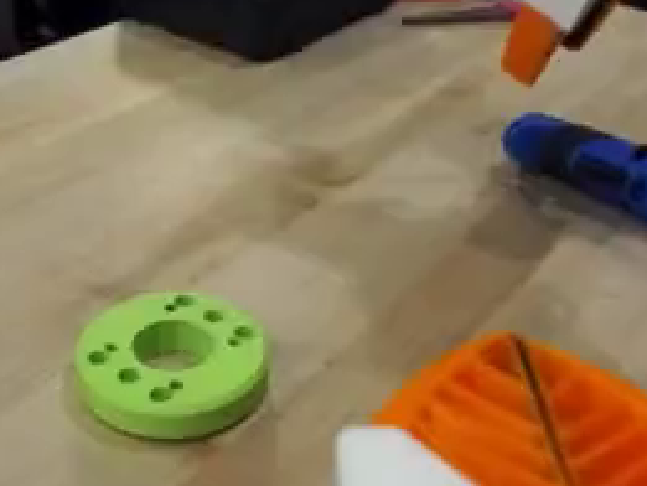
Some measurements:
is pixel (286, 164) closer than 100 cm to the camera
Write 1 for yes and 0 for no. -> 1
Quick one: depth of pixel (174, 209)? Give it in centimetres. Leave out the unit. -> 55.4
So how far is pixel (479, 288) from pixel (303, 100)? Give it in centimetres. Leave out the unit. -> 25.6
Camera-to-pixel (303, 100) range? Give it in centimetres. Leave out the unit. -> 70.3
Camera-to-pixel (120, 407) range? Give it in centimetres. Leave out the unit. -> 37.9
Check: pixel (281, 43) nearer than 30 cm to camera? Write 1 for yes and 0 for no. -> 0
Tell me the distance from the viewpoint to pixel (400, 150). Give it in centimetres. Leave out the unit. -> 64.7
How far into the scene is pixel (479, 288), counting from the camera? Give it in centimetres. Leave out the unit. -> 51.1
